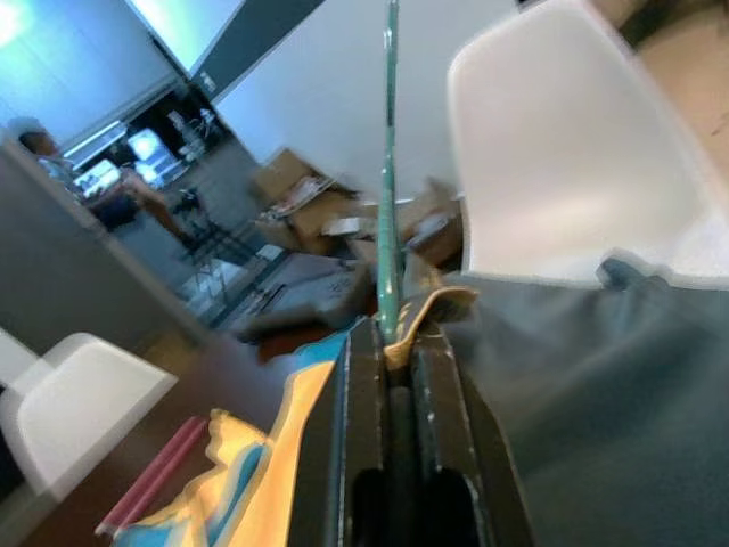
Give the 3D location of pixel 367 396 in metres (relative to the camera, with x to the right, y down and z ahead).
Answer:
(0.001, 0.020, 0.075)

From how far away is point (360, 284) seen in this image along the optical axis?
1.621ft

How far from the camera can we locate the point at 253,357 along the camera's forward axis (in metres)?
0.576

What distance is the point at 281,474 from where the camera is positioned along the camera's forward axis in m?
0.358

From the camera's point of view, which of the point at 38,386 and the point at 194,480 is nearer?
the point at 194,480

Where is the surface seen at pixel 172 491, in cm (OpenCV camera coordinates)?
(-18.1, 21.0, 44.7)

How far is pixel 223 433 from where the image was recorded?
1.468 feet

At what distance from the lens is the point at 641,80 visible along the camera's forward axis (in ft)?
2.313

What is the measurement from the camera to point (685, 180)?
69.5 centimetres

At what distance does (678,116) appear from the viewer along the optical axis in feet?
2.269

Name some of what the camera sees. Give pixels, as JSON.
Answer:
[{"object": "green hanger", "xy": [388, 172]}]

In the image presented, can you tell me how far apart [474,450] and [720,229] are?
749 mm

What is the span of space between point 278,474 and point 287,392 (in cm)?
9.8

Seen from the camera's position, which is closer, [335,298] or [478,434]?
[478,434]

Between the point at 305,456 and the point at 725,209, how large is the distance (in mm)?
775

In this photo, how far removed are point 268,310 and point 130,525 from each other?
10.29 inches

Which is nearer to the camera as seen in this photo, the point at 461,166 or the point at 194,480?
the point at 194,480

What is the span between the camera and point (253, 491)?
0.361 meters
